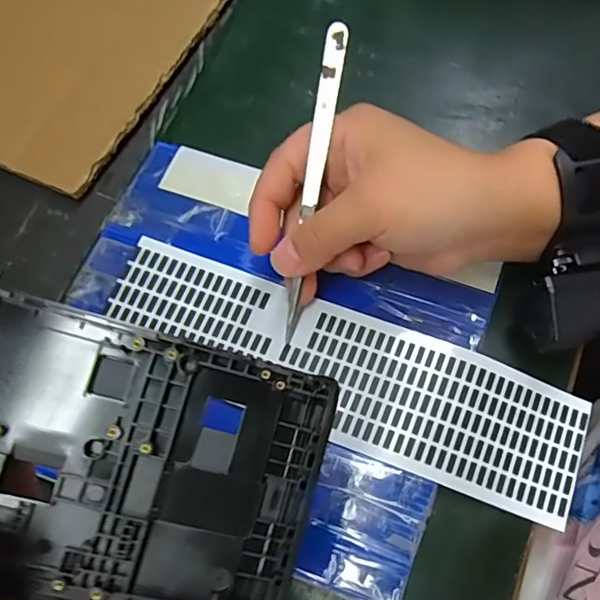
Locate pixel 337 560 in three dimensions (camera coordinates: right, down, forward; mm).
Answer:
(17, 117, 223)

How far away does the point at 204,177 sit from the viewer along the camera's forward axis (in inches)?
12.66

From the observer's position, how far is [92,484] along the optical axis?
0.471ft

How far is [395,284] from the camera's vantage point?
0.277 meters

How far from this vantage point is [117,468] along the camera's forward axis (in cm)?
14.4

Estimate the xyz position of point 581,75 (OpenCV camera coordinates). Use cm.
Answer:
(17.9, -13.9, 34.1)

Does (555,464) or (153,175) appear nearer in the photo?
(555,464)

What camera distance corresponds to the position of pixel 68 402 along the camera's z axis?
14.8 cm

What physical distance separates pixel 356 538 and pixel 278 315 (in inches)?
4.50

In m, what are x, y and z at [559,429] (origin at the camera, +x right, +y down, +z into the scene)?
(0.127, 0.063, 0.241)

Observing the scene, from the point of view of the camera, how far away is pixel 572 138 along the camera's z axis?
9.16 inches

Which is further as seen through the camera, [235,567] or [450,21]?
[450,21]

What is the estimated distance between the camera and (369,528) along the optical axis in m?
0.226

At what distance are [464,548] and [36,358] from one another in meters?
0.266

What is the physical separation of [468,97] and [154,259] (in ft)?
0.690

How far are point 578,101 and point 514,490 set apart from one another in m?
0.244

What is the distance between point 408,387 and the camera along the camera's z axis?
0.248 m

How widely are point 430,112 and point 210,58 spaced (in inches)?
5.65

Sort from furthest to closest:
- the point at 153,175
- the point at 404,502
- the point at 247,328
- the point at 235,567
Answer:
the point at 153,175 → the point at 247,328 → the point at 404,502 → the point at 235,567

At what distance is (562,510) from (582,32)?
0.300 m

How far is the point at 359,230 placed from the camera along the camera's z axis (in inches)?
8.83

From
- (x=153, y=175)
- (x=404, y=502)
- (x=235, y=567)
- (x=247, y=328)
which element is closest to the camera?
(x=235, y=567)
